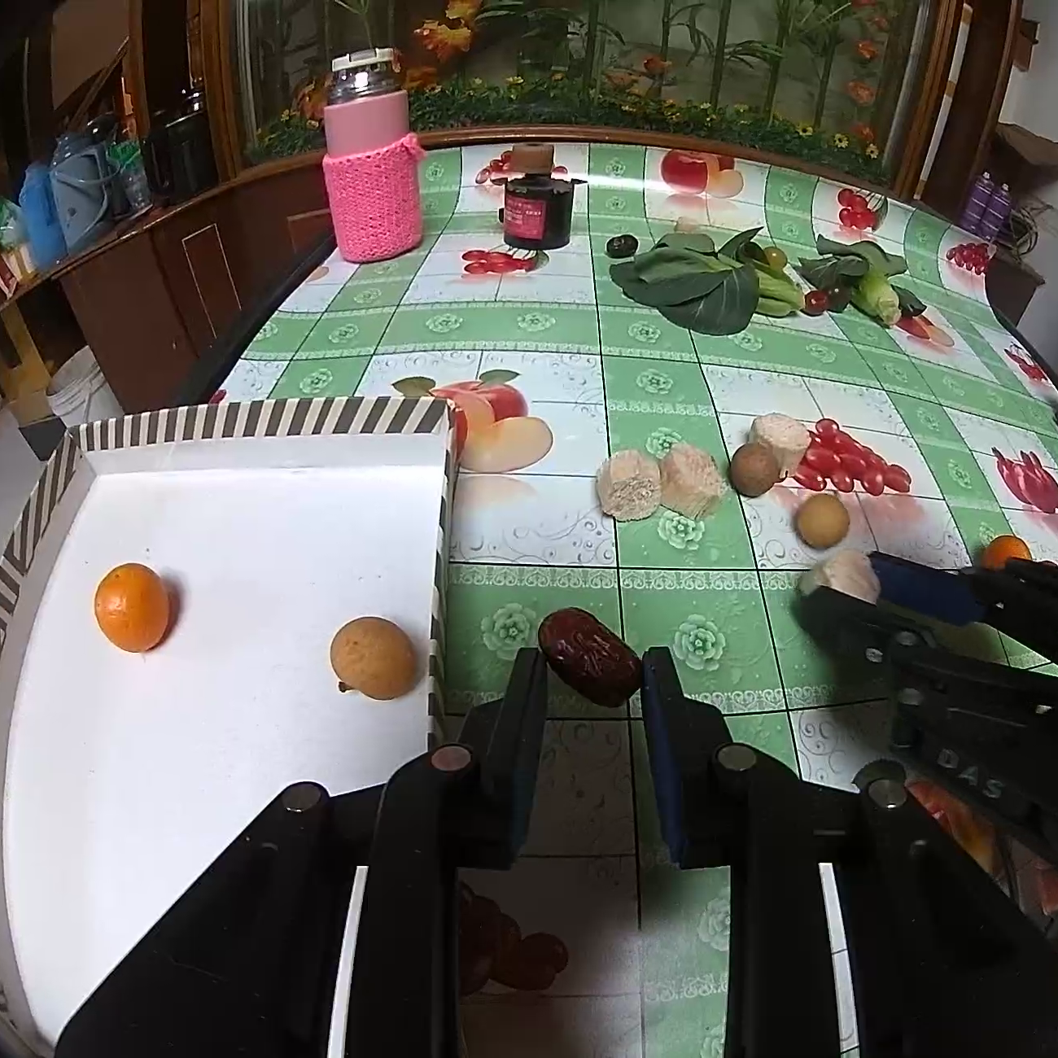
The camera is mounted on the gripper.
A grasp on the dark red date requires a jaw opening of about 17mm.
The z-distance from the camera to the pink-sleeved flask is 271mm.
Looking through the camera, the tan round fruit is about 138mm away.
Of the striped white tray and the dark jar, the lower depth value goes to the striped white tray.
